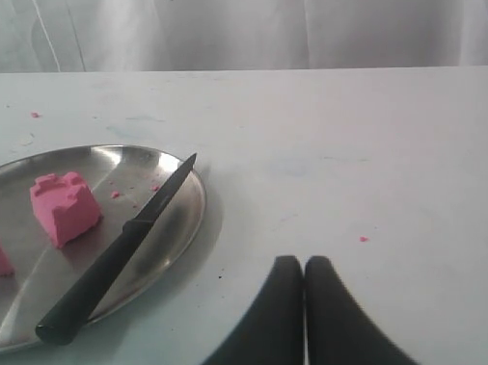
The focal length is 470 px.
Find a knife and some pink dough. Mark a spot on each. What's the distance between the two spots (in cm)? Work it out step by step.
Knife: pixel (60, 325), depth ~ 29.3 cm
Pink dough: pixel (67, 210), depth ~ 40.4 cm
Offset across the image ~ 7.8 cm
Depth offset = 40.4 - 29.3 = 11.1 cm
Straight-line distance = sqrt(offset across the image**2 + depth offset**2) = sqrt(7.8**2 + 11.1**2) = 13.6 cm
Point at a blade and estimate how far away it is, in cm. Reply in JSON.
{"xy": [158, 201], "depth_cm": 42.0}
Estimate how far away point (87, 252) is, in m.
0.392
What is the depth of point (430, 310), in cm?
33.1
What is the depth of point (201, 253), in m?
0.388
